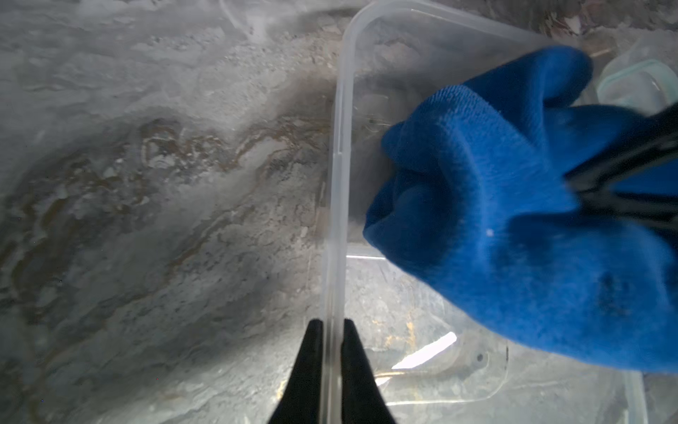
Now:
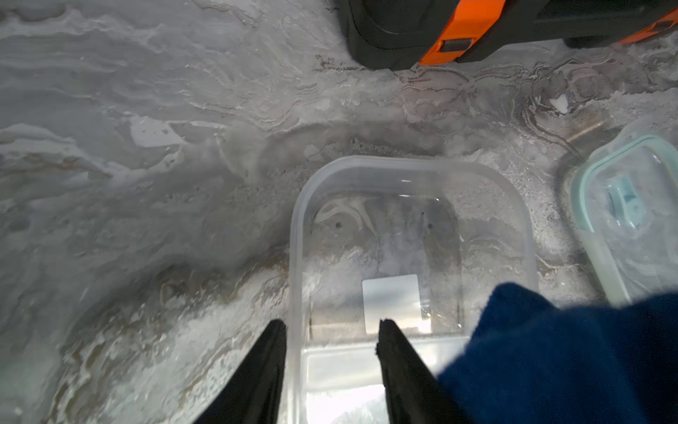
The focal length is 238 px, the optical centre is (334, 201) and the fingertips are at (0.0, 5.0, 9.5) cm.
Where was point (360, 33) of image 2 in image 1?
out of view
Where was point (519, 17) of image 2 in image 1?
out of view
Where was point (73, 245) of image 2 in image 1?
[26, 75]
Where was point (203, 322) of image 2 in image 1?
[196, 189]
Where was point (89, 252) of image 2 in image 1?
[48, 87]
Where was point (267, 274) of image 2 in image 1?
[274, 145]
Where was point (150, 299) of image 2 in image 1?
[129, 154]
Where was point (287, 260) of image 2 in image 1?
[298, 132]
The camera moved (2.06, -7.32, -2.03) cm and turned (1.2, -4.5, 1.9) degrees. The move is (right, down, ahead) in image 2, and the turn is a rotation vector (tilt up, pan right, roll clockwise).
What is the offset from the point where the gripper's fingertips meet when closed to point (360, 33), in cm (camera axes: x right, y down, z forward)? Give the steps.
In image 1: out of view, so can't triangulate
Estimated depth ~ 15.8 cm
Right of the camera ~ 1.8 cm
Down from the camera ~ -10.5 cm
From the fingertips = (right, down, depth) - fingertips = (1.8, -10.5, 15.8) - (0.0, 5.0, 9.5) = (1.8, -15.5, 6.3) cm
Is that point where the fingertips would close? no
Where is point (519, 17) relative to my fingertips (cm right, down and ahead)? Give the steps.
In image 1: out of view, so can't triangulate
Estimated depth ~ 16.2 cm
Right of the camera ~ 12.7 cm
Down from the camera ~ -11.8 cm
From the fingertips = (right, down, depth) - fingertips = (12.7, -11.8, 16.2) - (0.0, 5.0, 9.5) = (12.7, -16.8, 6.7) cm
Is that point where the fingertips would close? no
